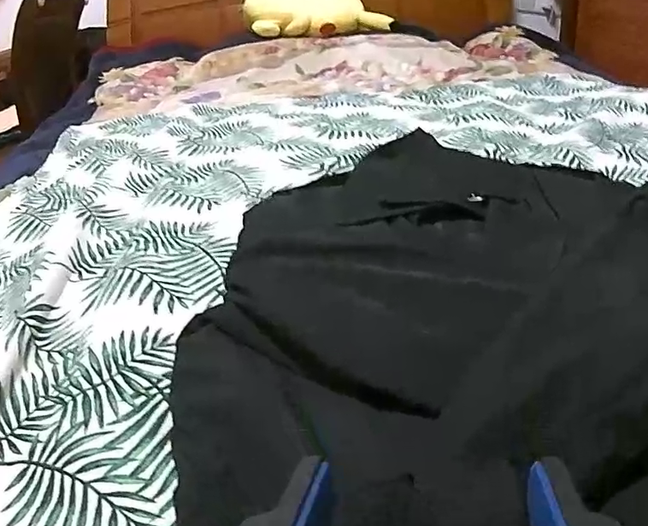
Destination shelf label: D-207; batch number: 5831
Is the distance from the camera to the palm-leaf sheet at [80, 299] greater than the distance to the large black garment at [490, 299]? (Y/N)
Y
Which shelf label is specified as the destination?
The specified destination shelf label is D-207.
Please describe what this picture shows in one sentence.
A black garment is spread over leaf-patterned fabric on a bed, with a yellow plush toy near the headboard and two blue-tipped gripper fingers at the bottom edge.
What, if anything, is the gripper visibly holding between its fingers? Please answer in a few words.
Nothing clearly held.
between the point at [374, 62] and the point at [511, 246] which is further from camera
I'd go with the point at [374, 62].
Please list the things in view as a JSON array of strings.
["black garment", "white fabric with green leaf pattern", "floral fabric", "dark blue fabric", "yellow plush toy", "wooden headboard", "gripper fingers with blue tips"]
